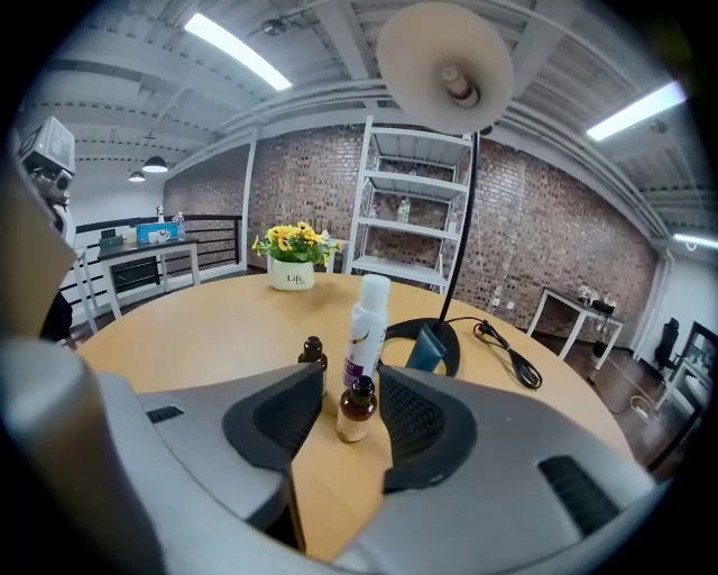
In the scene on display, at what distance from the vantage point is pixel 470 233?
1810 mm

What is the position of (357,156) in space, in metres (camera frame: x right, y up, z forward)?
(0.025, 1.644, 1.959)

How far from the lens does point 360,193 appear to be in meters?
1.44

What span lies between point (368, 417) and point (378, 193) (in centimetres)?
226.3

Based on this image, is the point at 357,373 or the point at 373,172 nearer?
the point at 357,373

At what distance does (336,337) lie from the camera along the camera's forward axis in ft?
0.95

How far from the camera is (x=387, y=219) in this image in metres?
2.06

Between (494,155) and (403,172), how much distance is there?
122.8 centimetres

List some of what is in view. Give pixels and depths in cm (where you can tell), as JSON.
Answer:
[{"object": "tall white spray bottle", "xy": [366, 320], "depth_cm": 15.9}, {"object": "small amber bottle", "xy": [356, 410], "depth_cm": 11.5}, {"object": "small dark dropper bottle", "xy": [313, 358]}]

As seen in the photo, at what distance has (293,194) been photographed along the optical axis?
2352 mm

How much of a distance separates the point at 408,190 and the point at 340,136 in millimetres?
1299

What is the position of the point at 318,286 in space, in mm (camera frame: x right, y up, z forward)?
(-114, -21, 509)

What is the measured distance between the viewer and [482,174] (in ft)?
5.19

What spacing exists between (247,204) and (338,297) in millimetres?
3043

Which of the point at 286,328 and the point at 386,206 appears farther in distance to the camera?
the point at 386,206

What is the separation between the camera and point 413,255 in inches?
81.83

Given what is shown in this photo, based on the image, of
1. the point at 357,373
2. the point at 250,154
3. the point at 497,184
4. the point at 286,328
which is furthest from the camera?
the point at 250,154

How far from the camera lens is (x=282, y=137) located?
2.15m
